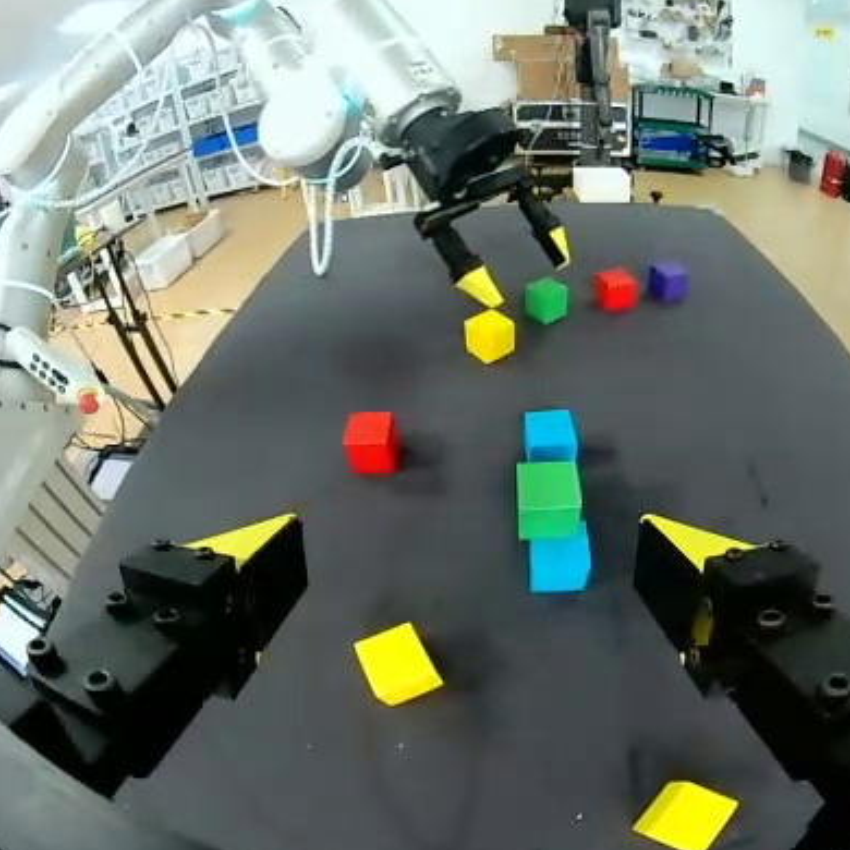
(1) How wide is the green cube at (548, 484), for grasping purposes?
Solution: Approximately 30 mm.
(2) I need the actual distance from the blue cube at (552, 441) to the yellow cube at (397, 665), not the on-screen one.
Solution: 161 mm
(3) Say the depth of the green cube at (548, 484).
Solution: Around 219 mm.
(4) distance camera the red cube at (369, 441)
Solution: It's about 288 mm away.
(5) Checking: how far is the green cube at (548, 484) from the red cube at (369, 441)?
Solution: Best guess: 126 mm.
